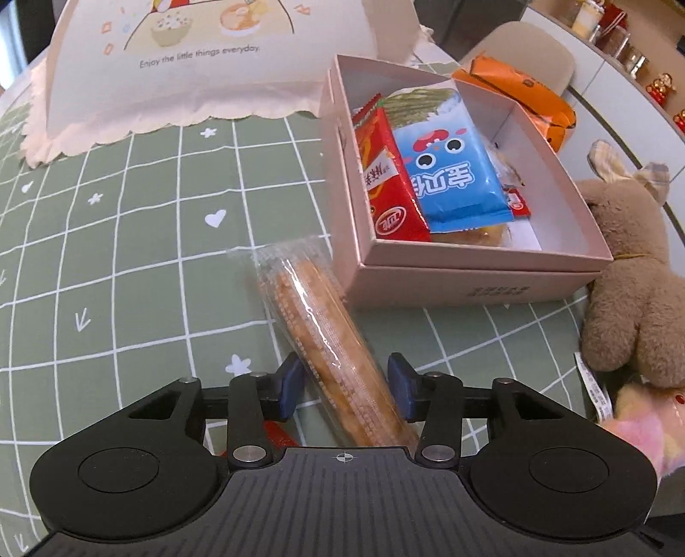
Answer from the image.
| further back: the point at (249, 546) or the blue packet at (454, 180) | the blue packet at (454, 180) |
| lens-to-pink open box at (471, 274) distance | 162 mm |
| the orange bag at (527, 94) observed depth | 260 mm |
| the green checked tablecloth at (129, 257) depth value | 174 mm |
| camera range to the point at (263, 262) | 192 mm |
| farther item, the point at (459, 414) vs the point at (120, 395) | the point at (120, 395) |
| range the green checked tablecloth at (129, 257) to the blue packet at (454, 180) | 211 mm |
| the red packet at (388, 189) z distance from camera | 175 mm |
